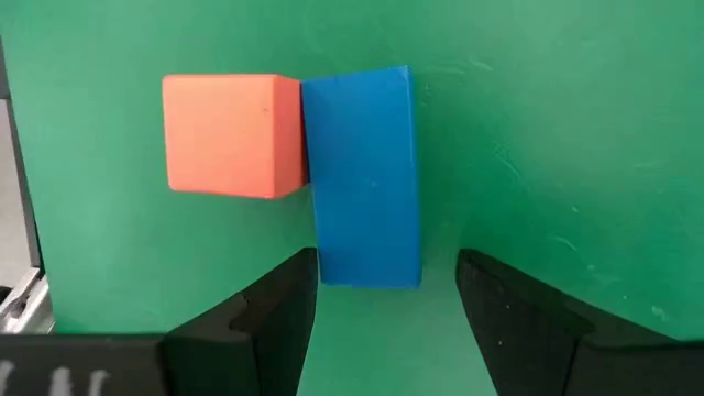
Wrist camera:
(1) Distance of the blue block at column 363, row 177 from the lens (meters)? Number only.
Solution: 0.092
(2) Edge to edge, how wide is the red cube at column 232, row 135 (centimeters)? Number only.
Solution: 3.4
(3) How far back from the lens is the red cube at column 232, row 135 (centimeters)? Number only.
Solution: 8.5
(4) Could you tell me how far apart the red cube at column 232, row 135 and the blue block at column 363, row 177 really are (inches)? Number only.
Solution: 1.3
